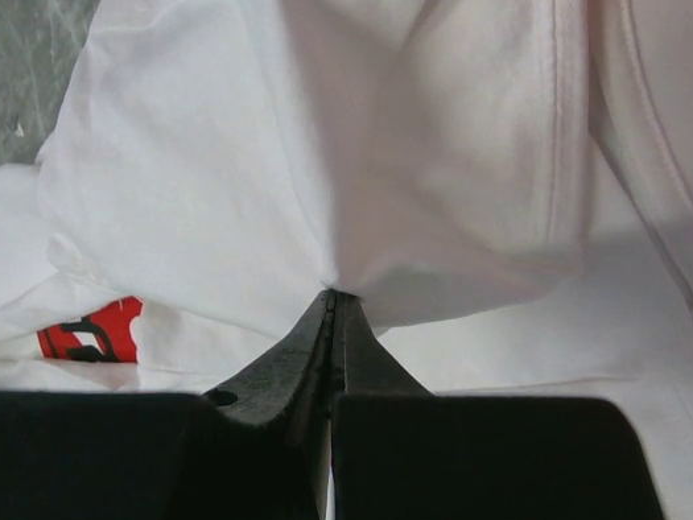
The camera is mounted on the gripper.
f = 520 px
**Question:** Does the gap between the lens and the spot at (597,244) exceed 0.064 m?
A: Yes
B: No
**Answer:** A

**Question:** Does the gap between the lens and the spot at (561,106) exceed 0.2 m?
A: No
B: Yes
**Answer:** A

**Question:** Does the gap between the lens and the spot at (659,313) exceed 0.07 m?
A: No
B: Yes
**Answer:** B

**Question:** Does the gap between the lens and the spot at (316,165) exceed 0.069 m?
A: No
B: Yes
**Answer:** B

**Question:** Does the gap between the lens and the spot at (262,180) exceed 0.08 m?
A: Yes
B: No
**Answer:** A

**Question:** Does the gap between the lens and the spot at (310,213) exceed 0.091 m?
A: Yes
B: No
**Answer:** A

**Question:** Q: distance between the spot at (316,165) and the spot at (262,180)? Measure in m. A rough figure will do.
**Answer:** 0.04 m

